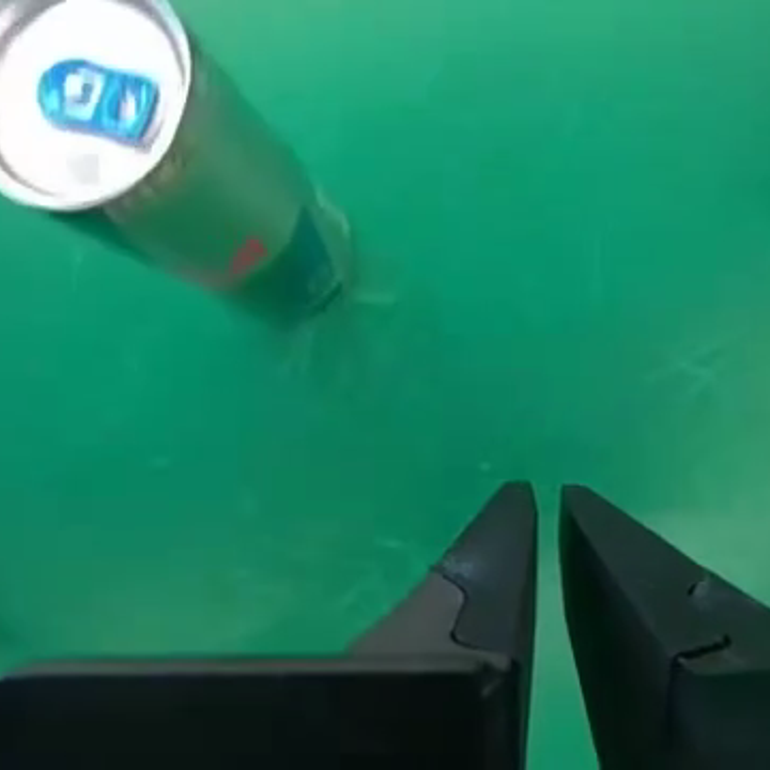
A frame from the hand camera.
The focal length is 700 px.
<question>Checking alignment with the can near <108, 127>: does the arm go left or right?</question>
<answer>Left</answer>
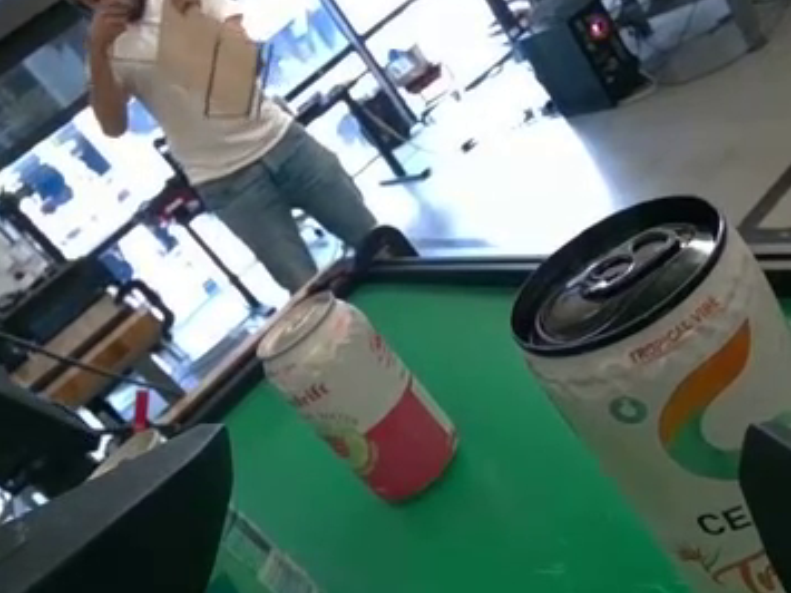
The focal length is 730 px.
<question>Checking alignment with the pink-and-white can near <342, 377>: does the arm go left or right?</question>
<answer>Left</answer>
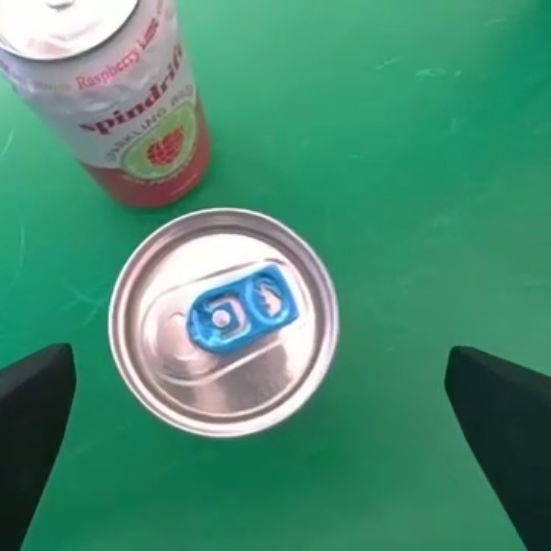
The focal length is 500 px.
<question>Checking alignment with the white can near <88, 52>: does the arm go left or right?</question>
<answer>Left</answer>
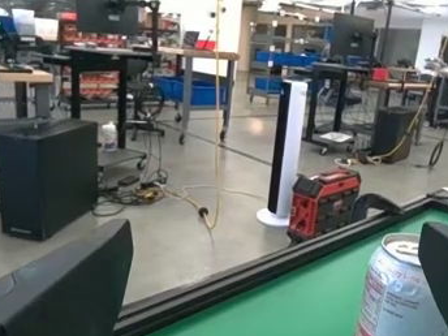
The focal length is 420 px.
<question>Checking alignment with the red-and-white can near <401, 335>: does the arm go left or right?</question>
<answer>Right</answer>
